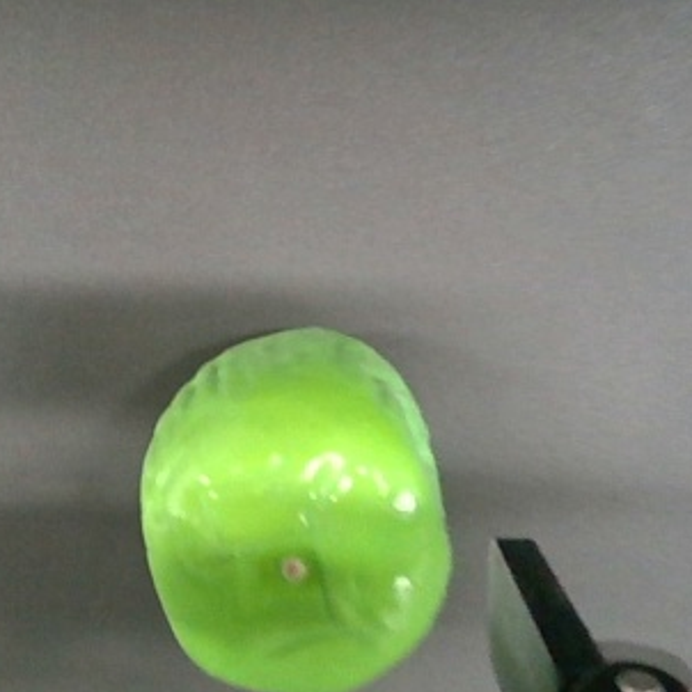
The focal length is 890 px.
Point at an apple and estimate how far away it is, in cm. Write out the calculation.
Location: (294, 512)
Edge pixels: (146, 547), (440, 488)
Size in pixels = √((440 − 146)² + (547 − 488)²) = 300 px
True size ≈ 5.6 cm
Distance from the camera = focal length × true size / size in pixels = 890 × 5.6 / 300 = 16.6 cm
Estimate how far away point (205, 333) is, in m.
0.224
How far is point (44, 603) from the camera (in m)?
0.232
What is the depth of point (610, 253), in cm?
21.8
